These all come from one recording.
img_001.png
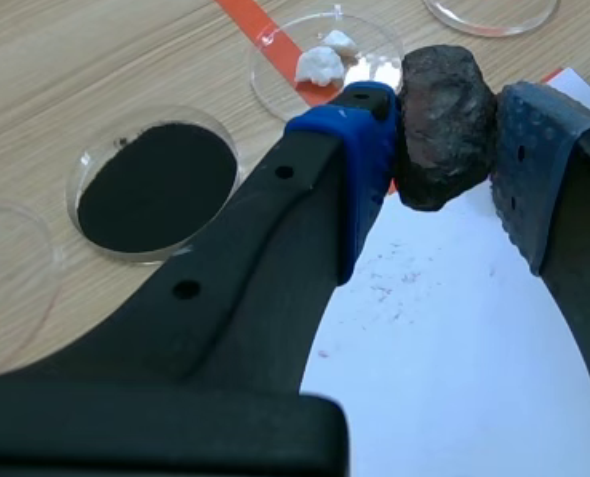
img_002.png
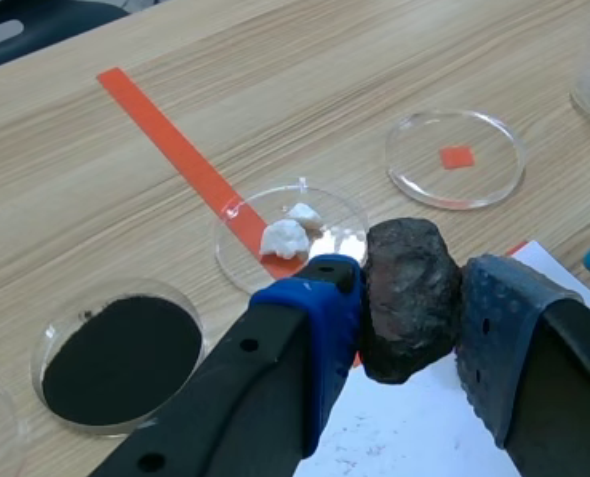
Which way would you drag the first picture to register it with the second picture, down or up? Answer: down
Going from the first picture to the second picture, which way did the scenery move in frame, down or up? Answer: down
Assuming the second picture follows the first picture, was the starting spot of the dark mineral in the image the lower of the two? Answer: no
